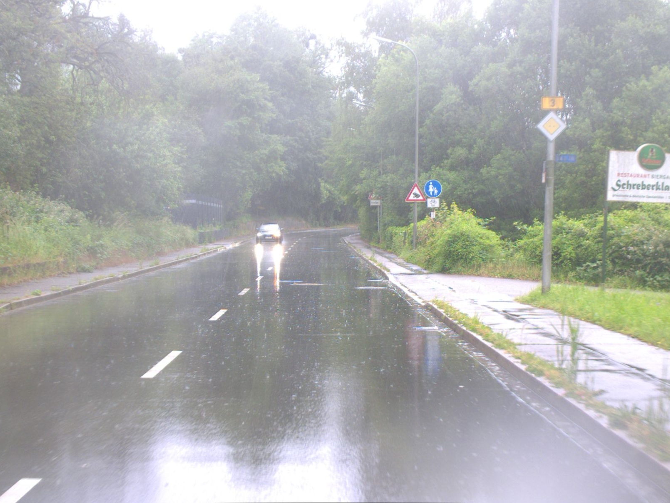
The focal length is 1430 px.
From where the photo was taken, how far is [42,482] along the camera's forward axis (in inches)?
332

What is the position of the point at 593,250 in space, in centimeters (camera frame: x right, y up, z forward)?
(728, 2, 4044)

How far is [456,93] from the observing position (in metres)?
72.5

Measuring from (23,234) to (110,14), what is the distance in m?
15.8

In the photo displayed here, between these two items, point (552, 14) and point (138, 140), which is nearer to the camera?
point (138, 140)

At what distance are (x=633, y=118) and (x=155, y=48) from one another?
23.6 meters

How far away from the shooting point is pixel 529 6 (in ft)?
241

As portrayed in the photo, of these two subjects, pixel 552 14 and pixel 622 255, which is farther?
pixel 552 14

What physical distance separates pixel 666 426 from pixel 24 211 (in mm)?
35655

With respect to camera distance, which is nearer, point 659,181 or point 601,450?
point 601,450

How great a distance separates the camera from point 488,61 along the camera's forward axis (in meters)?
75.3

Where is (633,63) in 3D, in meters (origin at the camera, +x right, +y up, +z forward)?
(13.76, 8.62, 66.25)

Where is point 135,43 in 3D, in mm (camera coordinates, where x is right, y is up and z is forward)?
(-6975, 7217, 50164)

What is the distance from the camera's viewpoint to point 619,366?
14.3 m

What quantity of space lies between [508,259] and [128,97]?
18.1 meters

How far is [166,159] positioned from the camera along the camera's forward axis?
58155mm

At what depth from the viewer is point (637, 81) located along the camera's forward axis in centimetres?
6639

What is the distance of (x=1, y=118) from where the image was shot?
33.6 meters

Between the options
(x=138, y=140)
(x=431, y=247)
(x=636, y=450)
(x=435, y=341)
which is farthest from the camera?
(x=138, y=140)

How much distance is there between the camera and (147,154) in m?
57.4

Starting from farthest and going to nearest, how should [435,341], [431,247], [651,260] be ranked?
[431,247], [435,341], [651,260]

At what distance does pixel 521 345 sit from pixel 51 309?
1477 cm

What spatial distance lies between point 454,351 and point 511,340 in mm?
31583
